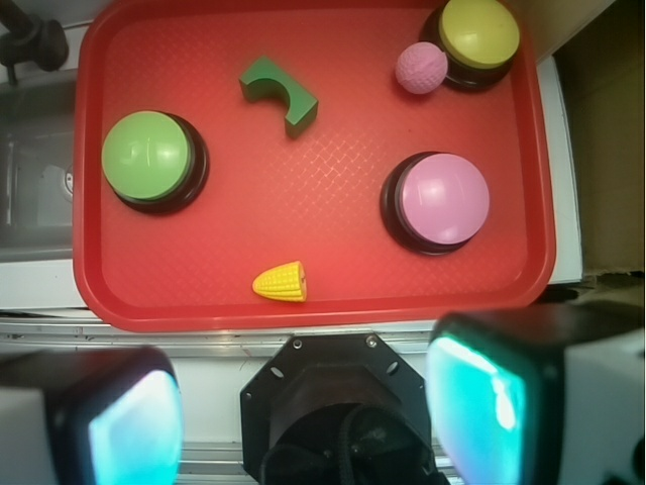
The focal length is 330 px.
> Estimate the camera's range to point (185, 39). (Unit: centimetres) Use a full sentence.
Point (185, 39) appears at a camera distance of 30.5 cm.
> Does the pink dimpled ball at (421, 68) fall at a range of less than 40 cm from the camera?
yes
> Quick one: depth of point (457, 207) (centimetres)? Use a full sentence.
The depth of point (457, 207) is 27.1 cm.
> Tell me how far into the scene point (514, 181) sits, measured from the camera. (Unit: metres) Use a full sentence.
Point (514, 181) appears at a camera distance of 0.306 m.
